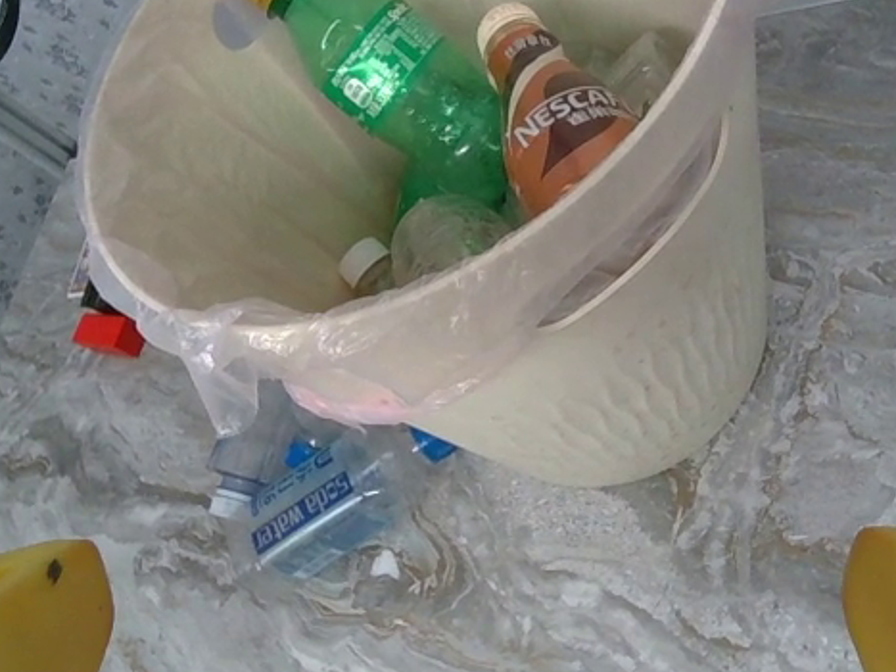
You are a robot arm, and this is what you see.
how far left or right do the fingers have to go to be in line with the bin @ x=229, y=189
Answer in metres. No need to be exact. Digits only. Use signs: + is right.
-0.12
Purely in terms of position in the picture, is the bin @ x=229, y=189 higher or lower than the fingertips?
higher
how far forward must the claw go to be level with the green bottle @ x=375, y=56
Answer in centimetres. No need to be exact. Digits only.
29
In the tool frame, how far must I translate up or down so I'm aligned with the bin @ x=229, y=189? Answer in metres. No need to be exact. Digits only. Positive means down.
0.04
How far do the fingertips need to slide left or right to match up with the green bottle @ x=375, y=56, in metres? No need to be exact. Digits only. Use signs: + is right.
-0.04
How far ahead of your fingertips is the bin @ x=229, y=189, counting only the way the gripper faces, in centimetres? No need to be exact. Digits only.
28
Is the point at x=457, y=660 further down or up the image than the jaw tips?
down
